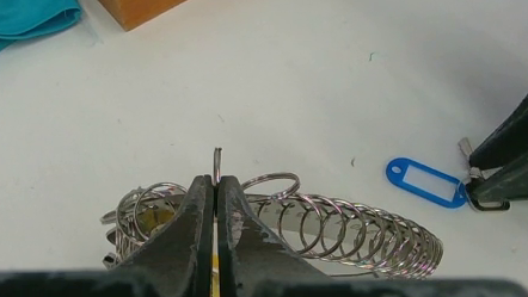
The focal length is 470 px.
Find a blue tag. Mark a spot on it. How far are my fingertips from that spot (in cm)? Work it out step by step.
Where the fingertips would meet: at (216, 185), depth: about 14.9 cm
Blue tag: at (398, 168), depth: about 29.1 cm
Ahead = object depth - fingertip depth = 29.1 - 14.9 = 14.2 cm
Right of the fingertips: about 11.2 cm
Down from the fingertips: about 0.8 cm
Distance = sqrt(ahead^2 + right^2 + down^2) = sqrt(14.2^2 + 11.2^2 + 0.8^2) = 18.1 cm
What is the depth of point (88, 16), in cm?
39.9
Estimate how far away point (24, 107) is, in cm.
34.6
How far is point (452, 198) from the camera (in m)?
0.28
